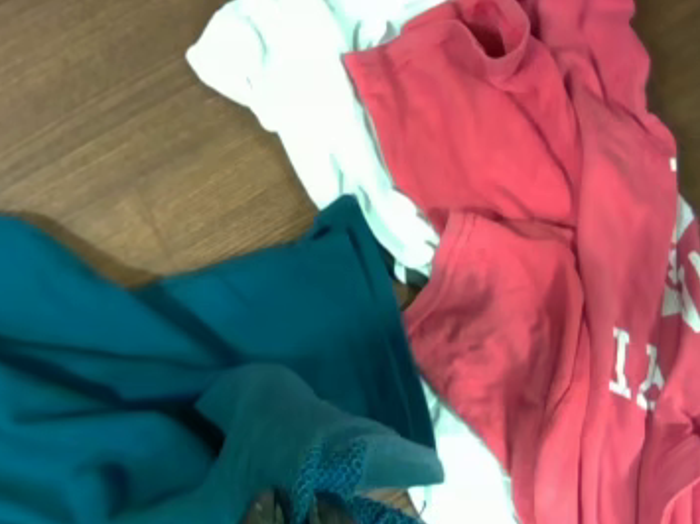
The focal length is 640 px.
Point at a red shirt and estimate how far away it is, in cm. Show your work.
Pixel: (564, 326)
Edge pixels: (411, 333), (699, 251)
Size in pixels = √((699 - 411)² + (333 - 251)²) = 299 px
True size ≈ 17.2 cm
Depth = focal length · true size / size in pixels = 640 · 17.2 / 299 = 36.8 cm
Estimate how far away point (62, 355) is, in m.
0.405
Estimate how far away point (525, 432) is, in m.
0.377
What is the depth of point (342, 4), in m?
0.400
